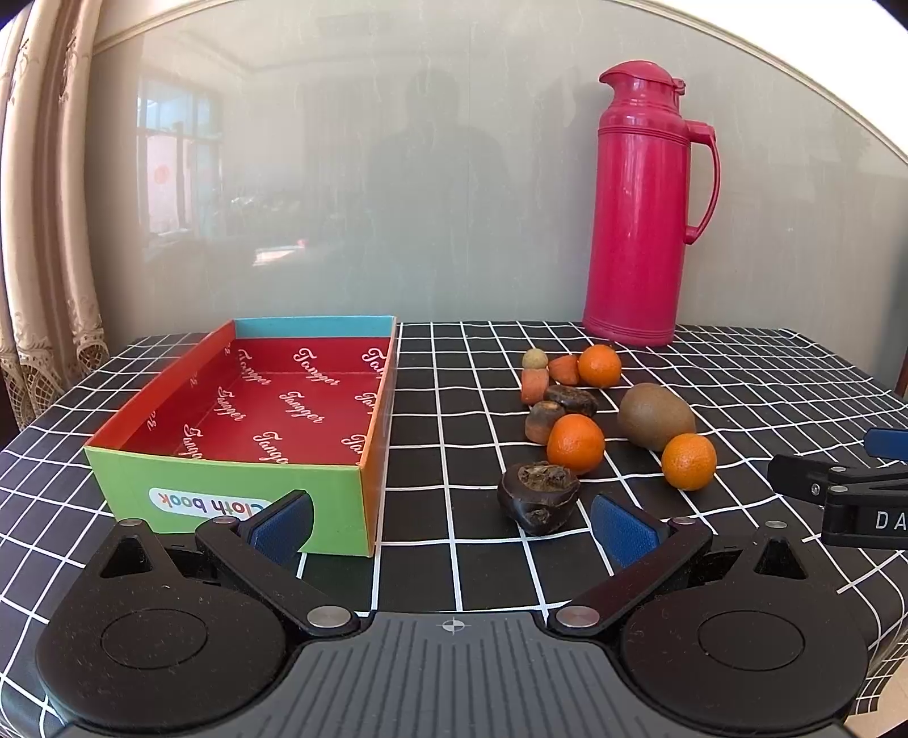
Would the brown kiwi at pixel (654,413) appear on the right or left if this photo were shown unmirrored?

Right.

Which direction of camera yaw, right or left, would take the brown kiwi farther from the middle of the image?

Left.

